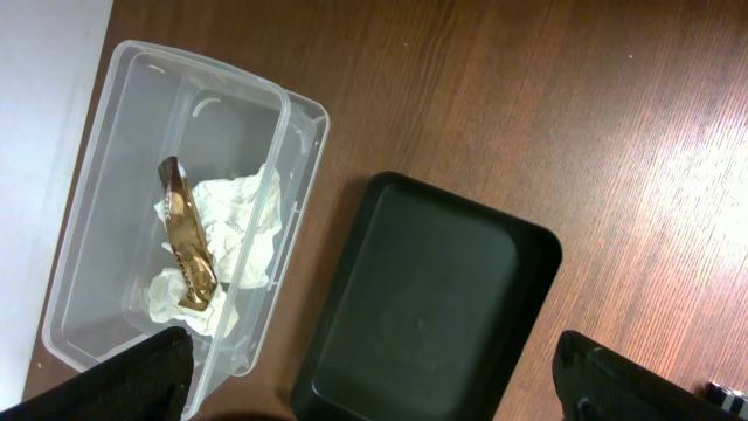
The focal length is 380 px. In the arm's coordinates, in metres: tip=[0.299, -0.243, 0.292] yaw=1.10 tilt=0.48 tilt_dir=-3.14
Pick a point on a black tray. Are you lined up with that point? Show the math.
Black tray: at (448, 267)
Going straight down, the gripper lands at: (439, 241)
Gap right in the image ≈ 0.010 m
Gap up in the image ≈ -0.025 m
Image right, in the arm's axes = (cos(yaw), sin(yaw)) = (cos(1.10), sin(1.10)) = (0.454, 0.891)
Image up, in the arm's axes = (-sin(yaw), cos(yaw)) = (-0.891, 0.454)
Move = gap right * image right + gap up * image up = 0.010 * (0.454, 0.891) + (-0.025) * (-0.891, 0.454) = (0.027, -0.002) m
Target = tip + move = (0.299, -0.243) + (0.027, -0.002) = (0.326, -0.245) m
Distance to move = sqrt(0.027^2 + (-0.002)^2) = 0.027 m
Lined up (within 0.02 m)? 0.027 >= 0.02, so no
